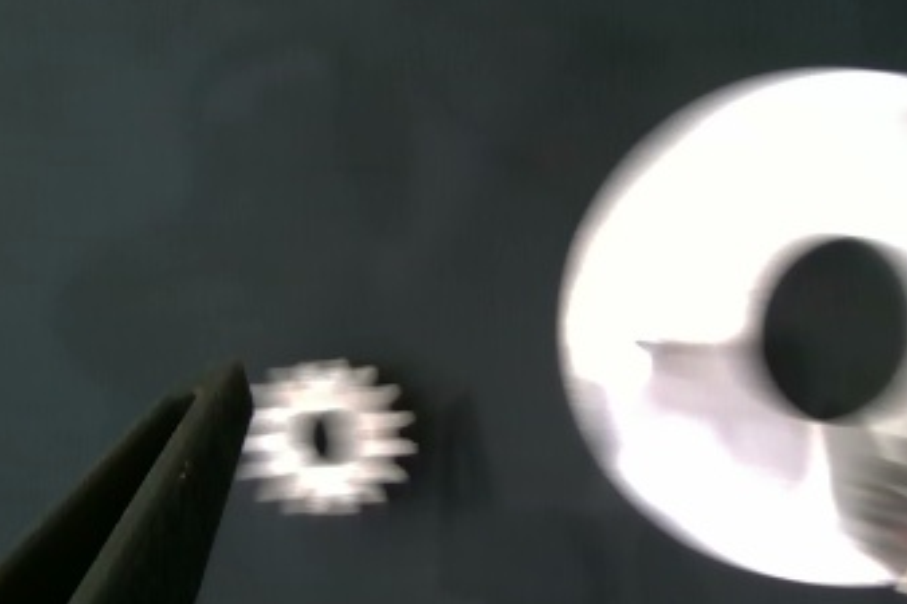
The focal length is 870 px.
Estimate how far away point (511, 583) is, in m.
0.25
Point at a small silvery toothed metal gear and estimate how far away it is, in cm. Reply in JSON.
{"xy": [326, 441], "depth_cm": 23.6}
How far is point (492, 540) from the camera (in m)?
0.25
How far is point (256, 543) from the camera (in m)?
0.26
